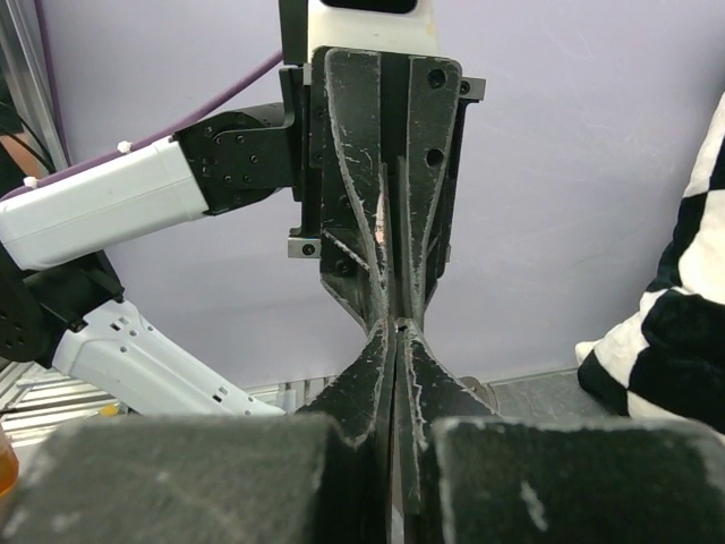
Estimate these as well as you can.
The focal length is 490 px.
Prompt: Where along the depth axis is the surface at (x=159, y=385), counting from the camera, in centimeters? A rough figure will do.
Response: Looks like 42 centimeters.

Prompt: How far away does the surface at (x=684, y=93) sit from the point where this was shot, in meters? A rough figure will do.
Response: That's 0.66 meters.

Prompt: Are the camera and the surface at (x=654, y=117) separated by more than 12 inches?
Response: yes

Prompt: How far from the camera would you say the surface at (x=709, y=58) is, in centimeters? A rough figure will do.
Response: That's 64 centimeters.

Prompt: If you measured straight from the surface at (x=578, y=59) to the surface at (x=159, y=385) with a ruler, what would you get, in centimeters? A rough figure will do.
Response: Somewhere around 63 centimeters.

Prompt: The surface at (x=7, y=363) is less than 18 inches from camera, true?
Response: no

